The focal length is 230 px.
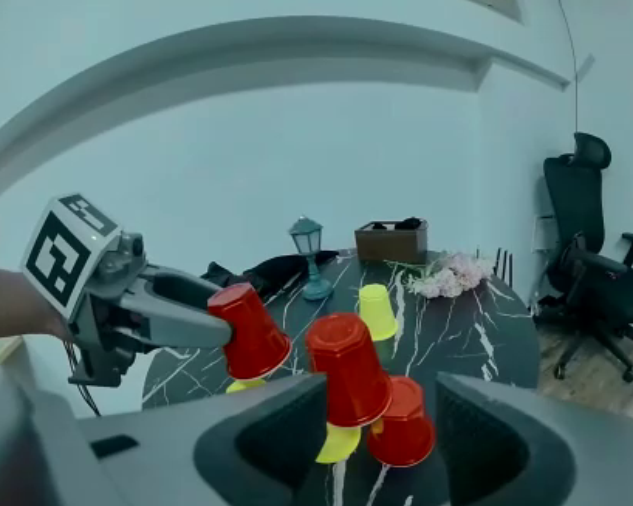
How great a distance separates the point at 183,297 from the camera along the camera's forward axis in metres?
0.254

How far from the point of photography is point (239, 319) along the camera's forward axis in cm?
21.1

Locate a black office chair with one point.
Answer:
[591,259]

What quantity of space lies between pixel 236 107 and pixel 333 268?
2.055ft

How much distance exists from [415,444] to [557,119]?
158.6 cm

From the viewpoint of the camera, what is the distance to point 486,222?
3.043 feet

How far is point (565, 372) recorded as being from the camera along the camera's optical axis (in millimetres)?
632

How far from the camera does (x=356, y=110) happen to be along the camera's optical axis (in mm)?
778

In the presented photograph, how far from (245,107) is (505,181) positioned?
1124mm

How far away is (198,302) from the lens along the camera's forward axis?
0.262 m

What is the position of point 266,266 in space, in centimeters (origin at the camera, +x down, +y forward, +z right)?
(3.9, 67.4, -14.0)

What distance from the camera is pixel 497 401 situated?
0.057 metres

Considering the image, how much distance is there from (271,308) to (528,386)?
0.521m

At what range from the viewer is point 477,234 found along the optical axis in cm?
98.1

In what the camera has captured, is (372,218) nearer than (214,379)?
No

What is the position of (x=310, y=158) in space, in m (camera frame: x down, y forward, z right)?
(-0.332, 0.810, -0.031)

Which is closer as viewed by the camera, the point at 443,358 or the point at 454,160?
the point at 443,358

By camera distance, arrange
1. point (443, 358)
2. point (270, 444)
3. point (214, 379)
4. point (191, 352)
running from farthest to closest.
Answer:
point (191, 352), point (214, 379), point (443, 358), point (270, 444)
